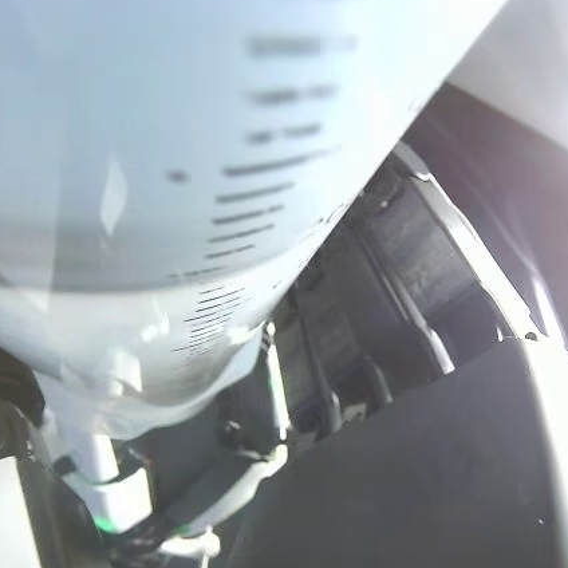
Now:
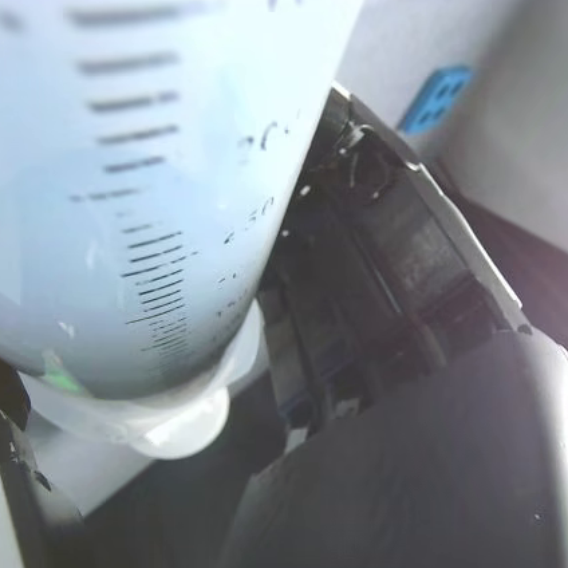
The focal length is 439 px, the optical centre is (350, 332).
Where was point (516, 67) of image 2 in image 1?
out of view
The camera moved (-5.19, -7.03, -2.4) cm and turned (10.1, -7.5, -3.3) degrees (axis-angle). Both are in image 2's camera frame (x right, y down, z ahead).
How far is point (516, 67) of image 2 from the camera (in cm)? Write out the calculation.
Same point in image 1: out of view, so can't triangulate
Estimated depth ≈ 36.9 cm
